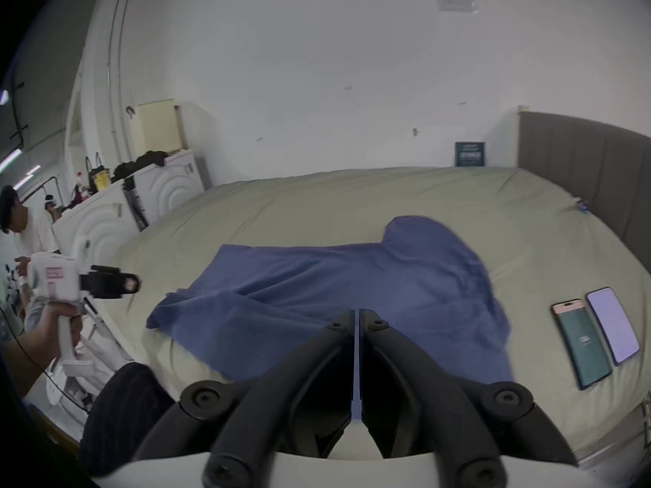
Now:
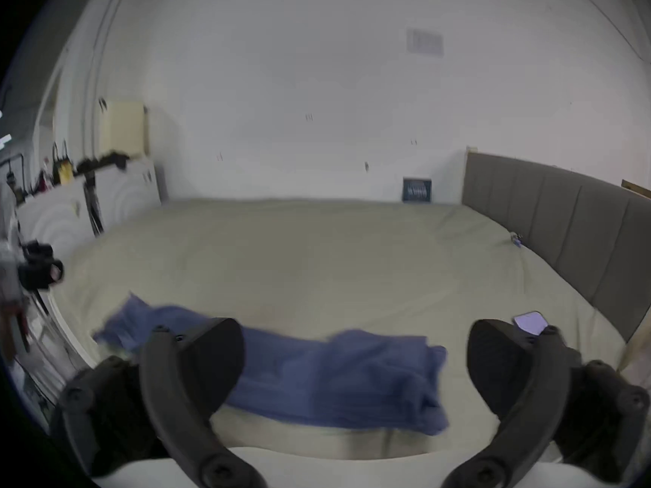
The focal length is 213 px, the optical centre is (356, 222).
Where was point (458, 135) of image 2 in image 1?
[507, 94]
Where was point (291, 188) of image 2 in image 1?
[337, 162]
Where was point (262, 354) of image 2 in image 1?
hidden
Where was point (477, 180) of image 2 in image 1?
[533, 141]
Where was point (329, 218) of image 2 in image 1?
[382, 188]
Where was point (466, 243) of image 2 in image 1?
[532, 209]
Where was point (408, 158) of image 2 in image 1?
[457, 120]
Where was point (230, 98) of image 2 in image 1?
[262, 80]
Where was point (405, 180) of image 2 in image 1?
[457, 144]
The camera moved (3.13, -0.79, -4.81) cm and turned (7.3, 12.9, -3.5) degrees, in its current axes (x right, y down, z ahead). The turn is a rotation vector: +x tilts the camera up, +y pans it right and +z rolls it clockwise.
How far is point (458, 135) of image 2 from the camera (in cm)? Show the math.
Match in image 1: (507, 94)
Lens distortion: too large to triangulate
Depth ≈ 113.6 cm
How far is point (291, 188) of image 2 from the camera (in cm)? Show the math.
Match in image 1: (337, 162)
Lens distortion: small
Without the rotation = (337, 162) rotated by (-7.3, -12.9, 3.5) degrees = (291, 186)
Disparity in y = 186 - 188 = -2 px, too small to triangulate
Depth ≈ 127.7 cm
